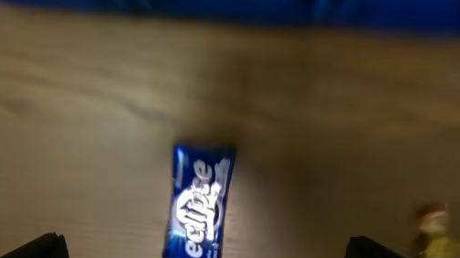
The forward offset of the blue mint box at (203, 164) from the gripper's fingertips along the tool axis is eight centimetres.
